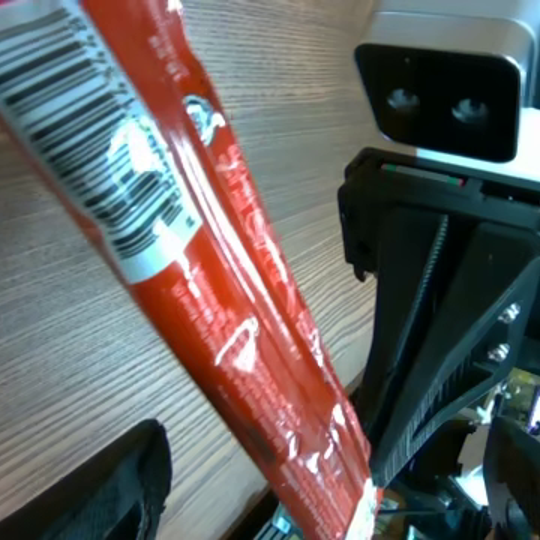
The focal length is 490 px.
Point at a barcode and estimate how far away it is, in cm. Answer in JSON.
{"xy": [29, 50], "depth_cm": 5.1}
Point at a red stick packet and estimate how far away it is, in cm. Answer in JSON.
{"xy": [81, 69], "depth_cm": 5.4}
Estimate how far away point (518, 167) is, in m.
0.153
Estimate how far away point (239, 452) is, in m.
0.393
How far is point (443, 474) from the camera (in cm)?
46.8
